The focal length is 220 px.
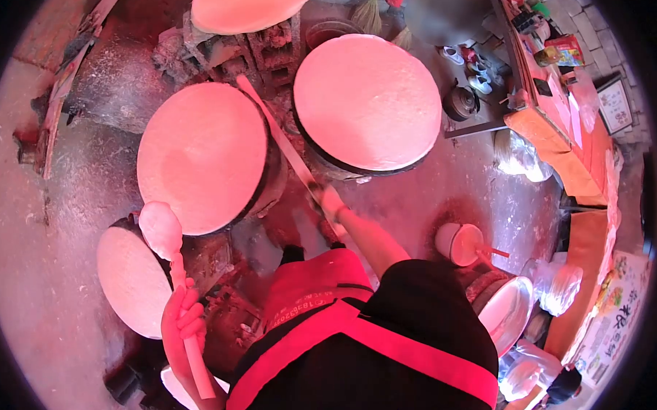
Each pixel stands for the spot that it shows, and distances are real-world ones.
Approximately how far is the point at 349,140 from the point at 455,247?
1.095 metres

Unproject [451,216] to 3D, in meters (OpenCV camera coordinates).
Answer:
(0.896, 0.084, 1.445)

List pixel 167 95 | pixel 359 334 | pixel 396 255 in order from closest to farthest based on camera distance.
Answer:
1. pixel 359 334
2. pixel 396 255
3. pixel 167 95

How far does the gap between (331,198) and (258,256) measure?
0.871 meters

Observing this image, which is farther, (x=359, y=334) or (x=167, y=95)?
(x=167, y=95)

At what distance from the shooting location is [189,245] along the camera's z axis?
618mm

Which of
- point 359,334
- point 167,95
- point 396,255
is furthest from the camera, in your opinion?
point 167,95

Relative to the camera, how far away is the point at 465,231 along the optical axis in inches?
46.16

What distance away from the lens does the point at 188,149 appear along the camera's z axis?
0.435 meters

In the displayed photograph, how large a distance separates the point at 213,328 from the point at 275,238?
0.632 meters

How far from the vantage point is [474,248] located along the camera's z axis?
1216 millimetres

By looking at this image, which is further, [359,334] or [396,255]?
[396,255]

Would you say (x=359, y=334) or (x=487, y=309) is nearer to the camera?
(x=359, y=334)

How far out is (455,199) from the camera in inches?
56.29

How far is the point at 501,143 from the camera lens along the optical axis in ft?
4.346

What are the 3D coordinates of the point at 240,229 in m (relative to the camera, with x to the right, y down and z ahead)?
(-0.526, 0.151, 1.257)

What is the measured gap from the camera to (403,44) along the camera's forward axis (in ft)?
4.032

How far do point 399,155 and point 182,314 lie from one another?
20.66 inches

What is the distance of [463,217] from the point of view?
145.5cm

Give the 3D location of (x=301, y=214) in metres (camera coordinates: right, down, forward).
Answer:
(-0.157, 0.057, 1.301)

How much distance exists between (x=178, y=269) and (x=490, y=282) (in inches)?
48.89

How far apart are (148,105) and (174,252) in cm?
67.5

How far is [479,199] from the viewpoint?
56.95 inches
